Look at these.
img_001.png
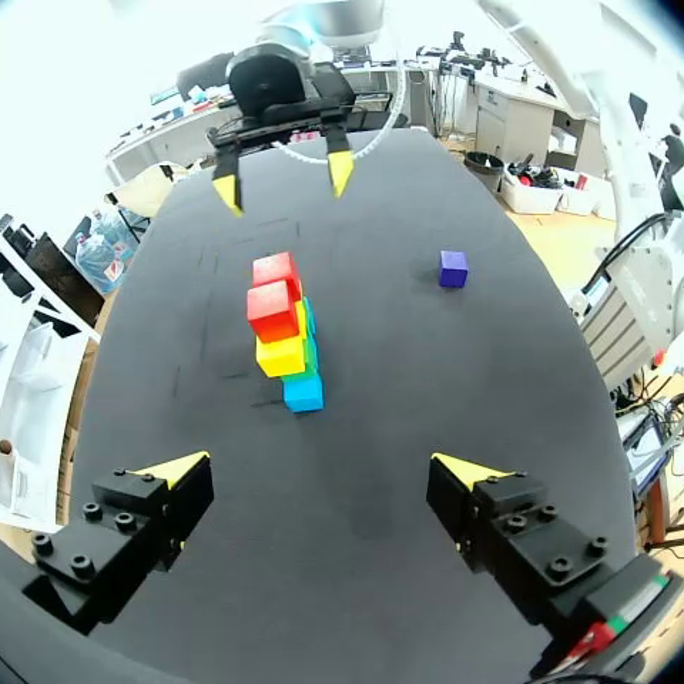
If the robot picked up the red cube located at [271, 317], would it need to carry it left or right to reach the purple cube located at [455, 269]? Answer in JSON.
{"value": "right"}
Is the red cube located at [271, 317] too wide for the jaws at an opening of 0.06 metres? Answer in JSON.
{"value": false}
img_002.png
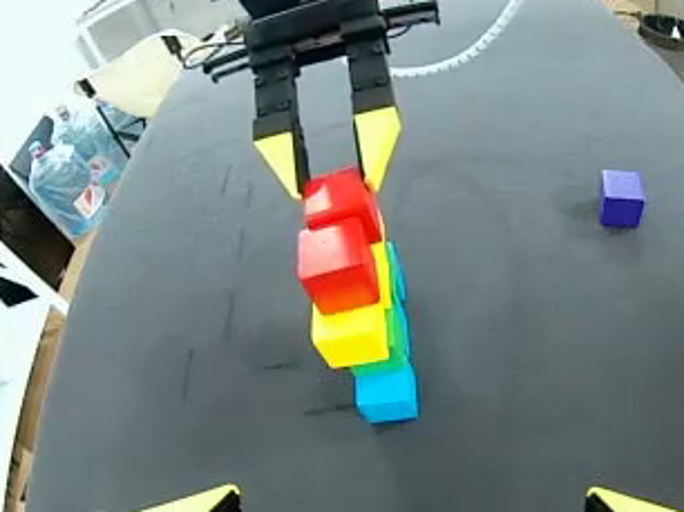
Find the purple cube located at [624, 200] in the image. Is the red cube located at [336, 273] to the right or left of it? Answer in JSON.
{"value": "left"}
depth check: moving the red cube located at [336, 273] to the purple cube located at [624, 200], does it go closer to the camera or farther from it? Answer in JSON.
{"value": "farther"}
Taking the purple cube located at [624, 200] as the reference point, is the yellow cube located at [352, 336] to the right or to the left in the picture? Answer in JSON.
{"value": "left"}
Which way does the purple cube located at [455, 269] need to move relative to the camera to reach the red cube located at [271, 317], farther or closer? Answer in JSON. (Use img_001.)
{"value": "closer"}
